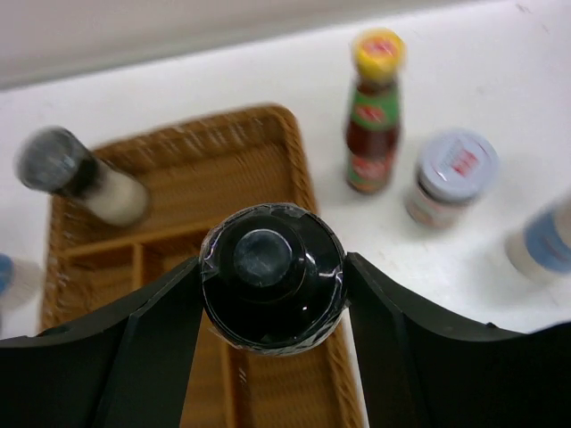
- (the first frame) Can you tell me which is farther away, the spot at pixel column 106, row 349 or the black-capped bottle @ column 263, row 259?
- The black-capped bottle @ column 263, row 259
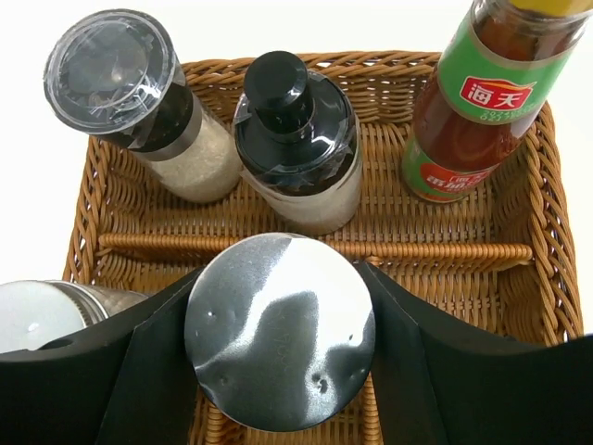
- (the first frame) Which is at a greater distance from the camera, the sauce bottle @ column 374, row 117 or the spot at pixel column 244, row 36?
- The spot at pixel column 244, row 36
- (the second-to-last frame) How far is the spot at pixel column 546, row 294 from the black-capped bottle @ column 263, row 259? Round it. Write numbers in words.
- Thirty-three centimetres
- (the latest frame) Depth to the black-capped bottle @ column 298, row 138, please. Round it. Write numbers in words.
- Sixteen centimetres
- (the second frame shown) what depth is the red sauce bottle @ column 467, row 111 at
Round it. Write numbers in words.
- Fourteen centimetres
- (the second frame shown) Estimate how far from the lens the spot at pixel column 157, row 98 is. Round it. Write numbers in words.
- Sixteen centimetres
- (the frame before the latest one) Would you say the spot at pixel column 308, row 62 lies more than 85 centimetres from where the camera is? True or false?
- False
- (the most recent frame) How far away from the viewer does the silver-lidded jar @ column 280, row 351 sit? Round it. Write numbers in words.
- Ten centimetres
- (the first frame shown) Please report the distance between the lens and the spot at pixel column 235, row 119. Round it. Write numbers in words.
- Thirty-nine centimetres
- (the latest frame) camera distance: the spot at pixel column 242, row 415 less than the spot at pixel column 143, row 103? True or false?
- True
